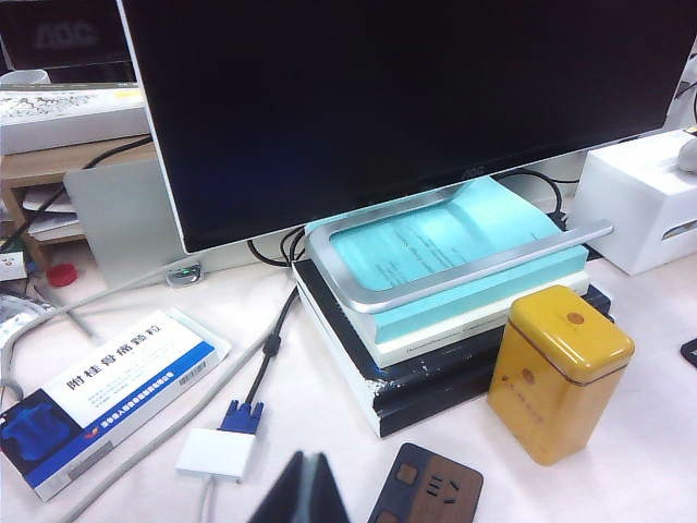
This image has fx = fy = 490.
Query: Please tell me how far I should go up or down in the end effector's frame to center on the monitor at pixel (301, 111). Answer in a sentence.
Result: In end-effector coordinates, the vertical delta from the gripper's pointing axis to the monitor at pixel (301, 111) is 0.2 cm up.
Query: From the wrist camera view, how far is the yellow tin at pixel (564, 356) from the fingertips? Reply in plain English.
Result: Straight-line range from the fingertips to the yellow tin at pixel (564, 356): 31.4 cm.
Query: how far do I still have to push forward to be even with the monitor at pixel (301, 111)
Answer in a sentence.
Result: The approach depth from the fingertips to the monitor at pixel (301, 111) is about 29.8 cm.
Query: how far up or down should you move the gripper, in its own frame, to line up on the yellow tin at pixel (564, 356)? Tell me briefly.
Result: It's 15.7 cm down.
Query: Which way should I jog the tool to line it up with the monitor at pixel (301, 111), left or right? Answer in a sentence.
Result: From the hand's current position, the monitor at pixel (301, 111) is to the left.
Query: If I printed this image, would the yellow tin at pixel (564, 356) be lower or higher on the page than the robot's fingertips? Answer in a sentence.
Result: The yellow tin at pixel (564, 356) is higher in the image.
